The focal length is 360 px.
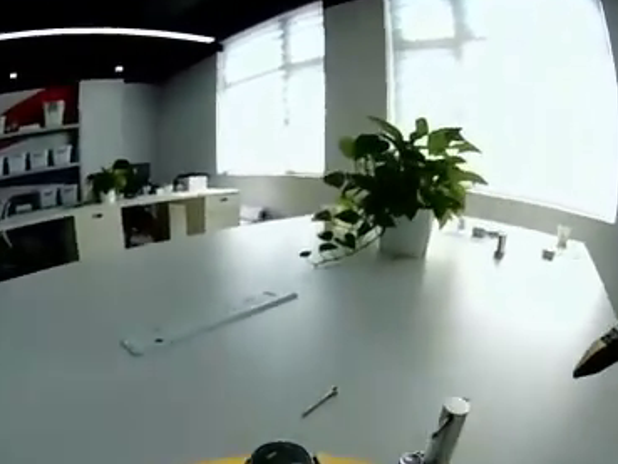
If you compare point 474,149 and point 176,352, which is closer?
point 176,352

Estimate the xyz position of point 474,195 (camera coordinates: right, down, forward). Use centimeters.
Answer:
(118.6, -30.7, 236.2)

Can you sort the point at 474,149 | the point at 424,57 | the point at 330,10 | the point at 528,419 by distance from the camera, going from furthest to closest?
1. the point at 330,10
2. the point at 424,57
3. the point at 474,149
4. the point at 528,419

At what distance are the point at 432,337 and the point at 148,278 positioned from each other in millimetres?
551

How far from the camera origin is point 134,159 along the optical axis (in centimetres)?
495.8

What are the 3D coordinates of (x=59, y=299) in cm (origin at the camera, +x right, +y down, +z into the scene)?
(-47.4, 10.7, 54.8)

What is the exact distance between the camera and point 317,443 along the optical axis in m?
0.255

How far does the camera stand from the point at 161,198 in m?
3.036

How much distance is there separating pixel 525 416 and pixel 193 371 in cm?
36.4

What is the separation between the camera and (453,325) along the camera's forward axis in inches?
19.47

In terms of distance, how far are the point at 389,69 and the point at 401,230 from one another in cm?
226.5

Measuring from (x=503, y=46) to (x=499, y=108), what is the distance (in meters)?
0.501

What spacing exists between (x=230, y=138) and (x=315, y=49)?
1.574 metres

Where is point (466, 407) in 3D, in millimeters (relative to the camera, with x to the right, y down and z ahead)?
(114, 116, 209)

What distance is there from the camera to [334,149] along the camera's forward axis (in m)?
3.087

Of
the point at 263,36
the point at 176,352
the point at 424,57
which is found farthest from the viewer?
the point at 263,36

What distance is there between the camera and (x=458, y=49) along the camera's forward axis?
2293 millimetres

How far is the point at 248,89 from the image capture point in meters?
3.923

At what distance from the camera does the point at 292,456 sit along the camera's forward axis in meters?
0.094

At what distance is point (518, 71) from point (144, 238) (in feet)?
12.448

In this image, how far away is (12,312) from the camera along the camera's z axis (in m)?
0.474

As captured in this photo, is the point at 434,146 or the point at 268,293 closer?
the point at 268,293
